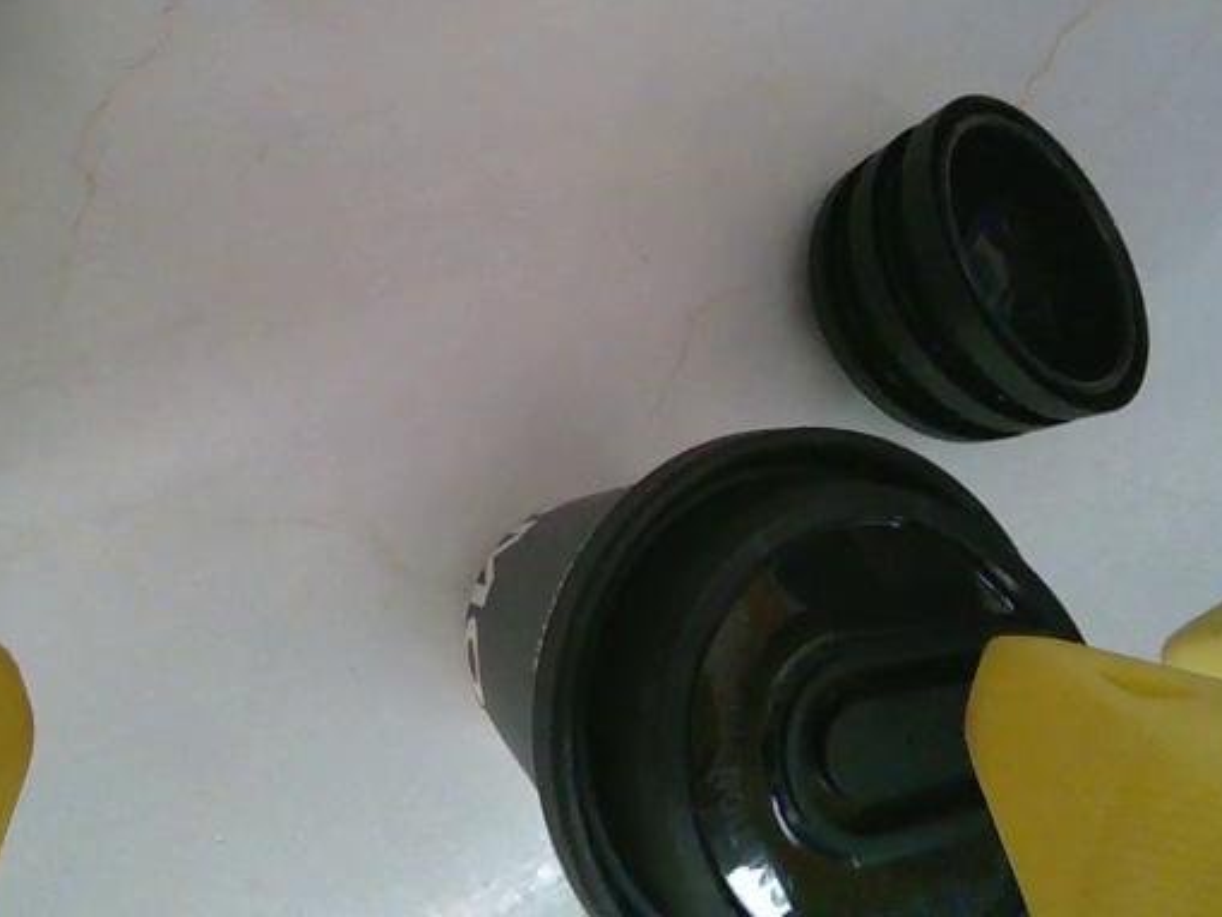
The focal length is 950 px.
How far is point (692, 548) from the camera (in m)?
0.132
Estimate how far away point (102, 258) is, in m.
0.229
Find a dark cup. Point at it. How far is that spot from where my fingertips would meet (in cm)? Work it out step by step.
Where the fingertips would meet: pixel (497, 690), depth: about 9.4 cm
Dark cup: pixel (920, 250), depth: about 22.7 cm
Forward = object depth - fingertip depth = 22.7 - 9.4 = 13.3 cm
Right of the fingertips: about 10.5 cm
Down from the fingertips: about -5.6 cm
Total distance = sqrt(forward^2 + right^2 + down^2) = sqrt(13.3^2 + 10.5^2 + (-5.6)^2) = 17.8 cm
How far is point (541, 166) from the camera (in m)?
0.263
